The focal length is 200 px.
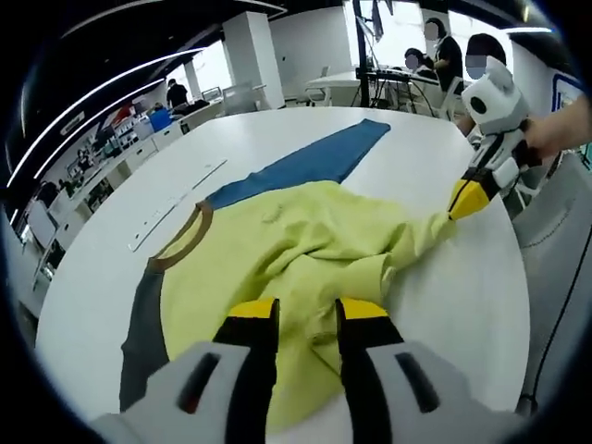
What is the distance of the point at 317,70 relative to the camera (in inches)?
144.91

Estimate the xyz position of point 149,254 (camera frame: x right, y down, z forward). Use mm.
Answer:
(-244, 60, 230)

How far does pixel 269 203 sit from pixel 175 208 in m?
0.201

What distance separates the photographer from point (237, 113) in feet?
7.501

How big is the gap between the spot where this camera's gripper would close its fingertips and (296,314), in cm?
3.1

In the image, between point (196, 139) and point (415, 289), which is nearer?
point (415, 289)

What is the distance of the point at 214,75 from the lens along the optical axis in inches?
151.64

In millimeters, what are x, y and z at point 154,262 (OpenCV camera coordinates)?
(-206, 63, 205)

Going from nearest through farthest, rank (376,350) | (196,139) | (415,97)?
1. (376,350)
2. (196,139)
3. (415,97)

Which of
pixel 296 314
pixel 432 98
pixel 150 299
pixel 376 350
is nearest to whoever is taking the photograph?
pixel 376 350

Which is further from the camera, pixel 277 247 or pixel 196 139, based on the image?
pixel 196 139

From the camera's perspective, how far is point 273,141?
0.444 metres

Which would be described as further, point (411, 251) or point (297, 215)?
point (297, 215)

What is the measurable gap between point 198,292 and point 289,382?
0.422ft

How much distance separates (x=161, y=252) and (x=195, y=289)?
10.2cm

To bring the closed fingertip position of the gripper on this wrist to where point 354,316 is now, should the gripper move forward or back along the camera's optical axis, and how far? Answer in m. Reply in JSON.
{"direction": "back", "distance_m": 0.037}

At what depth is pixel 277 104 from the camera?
3.822 meters

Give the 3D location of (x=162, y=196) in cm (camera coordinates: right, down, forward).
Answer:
(-32.2, -4.6, 35.4)

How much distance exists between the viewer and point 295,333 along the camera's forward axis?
0.133 m

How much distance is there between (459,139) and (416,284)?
44.9 cm

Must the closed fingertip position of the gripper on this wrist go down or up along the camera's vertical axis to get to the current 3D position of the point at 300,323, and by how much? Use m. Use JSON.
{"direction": "down", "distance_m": 0.033}

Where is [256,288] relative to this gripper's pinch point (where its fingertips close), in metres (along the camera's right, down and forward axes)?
(-0.042, 0.016, 0.045)

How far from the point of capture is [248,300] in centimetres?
16.1

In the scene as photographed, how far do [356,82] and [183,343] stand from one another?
213.6 cm

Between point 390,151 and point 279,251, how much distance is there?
11.29 inches

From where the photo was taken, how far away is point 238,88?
2.199 meters

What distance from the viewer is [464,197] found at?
0.157m
